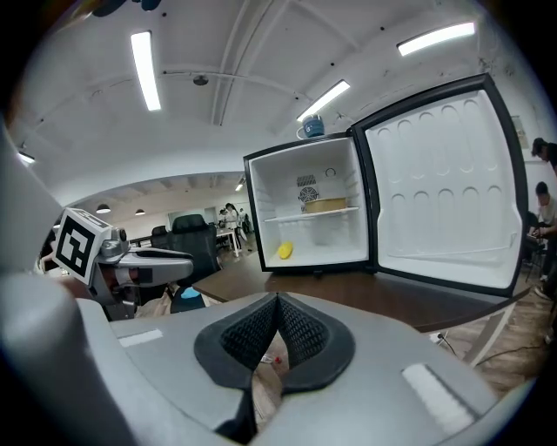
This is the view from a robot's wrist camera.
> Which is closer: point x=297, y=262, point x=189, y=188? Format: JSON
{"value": "point x=297, y=262"}
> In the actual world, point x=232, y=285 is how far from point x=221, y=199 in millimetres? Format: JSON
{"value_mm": 5195}
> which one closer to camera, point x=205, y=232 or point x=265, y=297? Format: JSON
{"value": "point x=265, y=297"}
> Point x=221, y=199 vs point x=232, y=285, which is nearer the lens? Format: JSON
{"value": "point x=232, y=285"}
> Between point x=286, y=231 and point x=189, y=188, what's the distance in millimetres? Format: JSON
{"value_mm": 5283}
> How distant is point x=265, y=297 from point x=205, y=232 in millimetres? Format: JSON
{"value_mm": 1388}
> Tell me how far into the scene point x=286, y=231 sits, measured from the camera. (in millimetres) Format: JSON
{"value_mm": 687}
